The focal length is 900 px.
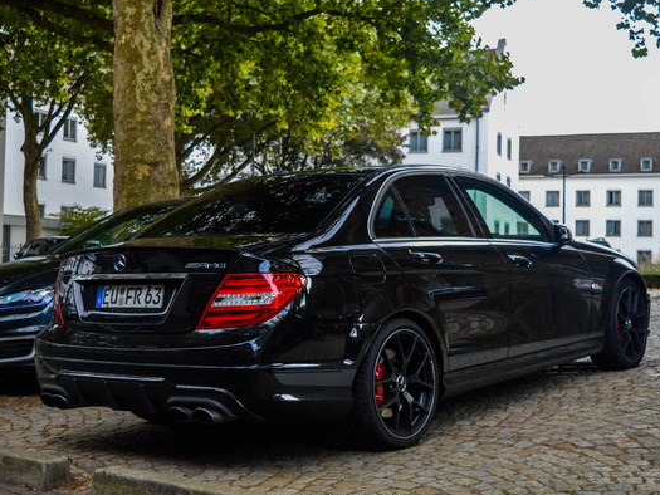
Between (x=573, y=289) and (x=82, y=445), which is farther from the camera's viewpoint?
(x=573, y=289)

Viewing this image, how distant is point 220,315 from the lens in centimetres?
441

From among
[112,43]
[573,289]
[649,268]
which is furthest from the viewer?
[649,268]

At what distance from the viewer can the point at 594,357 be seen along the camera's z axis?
7.57m

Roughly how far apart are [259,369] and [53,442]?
6.17ft

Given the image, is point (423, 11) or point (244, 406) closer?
point (244, 406)

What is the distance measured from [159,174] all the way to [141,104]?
0.89m

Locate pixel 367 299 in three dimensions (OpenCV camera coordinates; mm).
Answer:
(200, 276, 4756)

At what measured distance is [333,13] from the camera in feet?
60.1

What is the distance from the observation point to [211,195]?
6.02m

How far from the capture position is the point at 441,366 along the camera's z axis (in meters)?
5.32

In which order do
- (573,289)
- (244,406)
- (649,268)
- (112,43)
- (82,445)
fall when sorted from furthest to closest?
(649,268) > (112,43) > (573,289) > (82,445) > (244,406)

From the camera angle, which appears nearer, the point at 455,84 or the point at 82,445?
the point at 82,445

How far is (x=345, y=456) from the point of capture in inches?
193

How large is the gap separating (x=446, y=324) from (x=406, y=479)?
1233 millimetres

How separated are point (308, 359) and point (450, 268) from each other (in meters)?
1.38

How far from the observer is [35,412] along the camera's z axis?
6567 millimetres

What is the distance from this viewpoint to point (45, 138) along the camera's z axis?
3140 cm

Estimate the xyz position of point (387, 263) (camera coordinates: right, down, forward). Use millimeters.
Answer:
(322, 87, 4995)

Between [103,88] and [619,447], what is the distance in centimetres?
2870

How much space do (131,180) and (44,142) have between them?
20969mm

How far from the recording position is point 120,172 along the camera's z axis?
11.5 metres

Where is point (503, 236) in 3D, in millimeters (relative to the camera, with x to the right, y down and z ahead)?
(1202, -74, 6223)
